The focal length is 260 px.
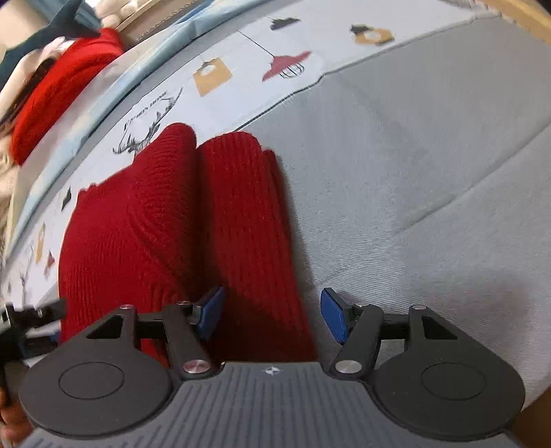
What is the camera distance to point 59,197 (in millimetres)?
508

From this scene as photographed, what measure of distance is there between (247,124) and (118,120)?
16.34 inches

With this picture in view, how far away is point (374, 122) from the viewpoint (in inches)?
8.34

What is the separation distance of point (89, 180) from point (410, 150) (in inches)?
21.91

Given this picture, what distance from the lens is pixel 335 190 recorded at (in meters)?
0.204

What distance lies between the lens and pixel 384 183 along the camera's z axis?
0.188m

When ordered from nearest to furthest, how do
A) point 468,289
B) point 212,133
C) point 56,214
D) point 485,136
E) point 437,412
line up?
point 437,412 → point 468,289 → point 485,136 → point 212,133 → point 56,214

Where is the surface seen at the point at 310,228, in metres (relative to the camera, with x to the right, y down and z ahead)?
(0.029, -0.003, 0.200)

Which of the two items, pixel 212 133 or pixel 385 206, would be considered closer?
pixel 385 206

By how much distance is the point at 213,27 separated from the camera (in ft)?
1.579

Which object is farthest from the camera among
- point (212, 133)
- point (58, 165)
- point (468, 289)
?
point (58, 165)

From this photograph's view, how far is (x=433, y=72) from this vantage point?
204mm

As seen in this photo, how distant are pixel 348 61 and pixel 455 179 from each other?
20.0 centimetres

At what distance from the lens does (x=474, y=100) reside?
17.4cm

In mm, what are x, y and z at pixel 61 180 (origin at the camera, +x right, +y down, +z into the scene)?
(-618, -150, 552)

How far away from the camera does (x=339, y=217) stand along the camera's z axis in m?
0.193

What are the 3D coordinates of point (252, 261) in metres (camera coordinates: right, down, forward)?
(-0.013, 0.018, 0.159)

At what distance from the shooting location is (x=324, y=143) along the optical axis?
22.5 cm

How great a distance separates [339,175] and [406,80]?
145 mm

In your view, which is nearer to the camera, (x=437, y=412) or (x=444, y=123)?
(x=437, y=412)

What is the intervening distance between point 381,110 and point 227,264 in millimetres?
199

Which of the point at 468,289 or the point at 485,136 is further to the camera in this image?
the point at 485,136

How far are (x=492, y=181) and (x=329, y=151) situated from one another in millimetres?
148
